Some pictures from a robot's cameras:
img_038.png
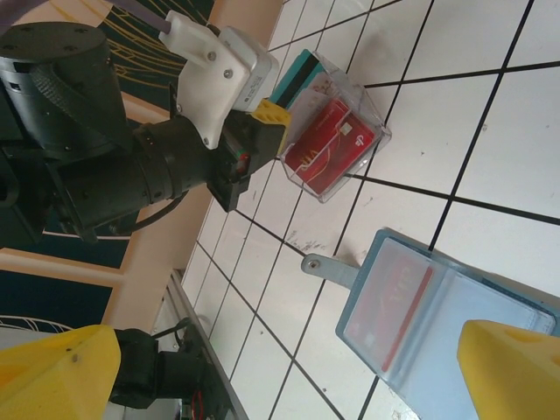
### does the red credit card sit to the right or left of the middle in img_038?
Right

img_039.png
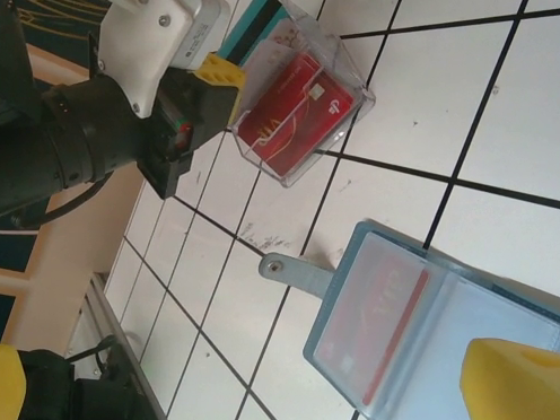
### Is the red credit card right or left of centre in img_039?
Right

